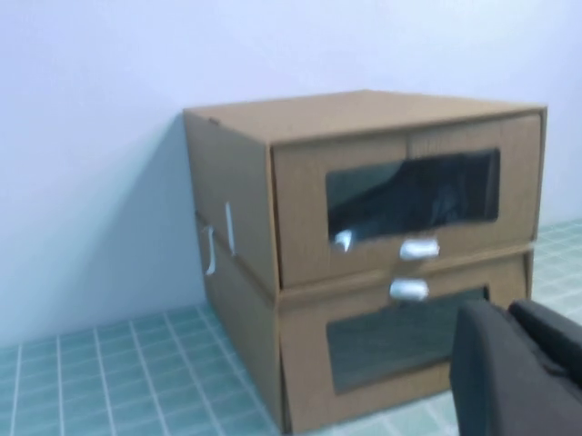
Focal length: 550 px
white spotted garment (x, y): not in this picture
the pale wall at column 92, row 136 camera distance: 59.9 centimeters
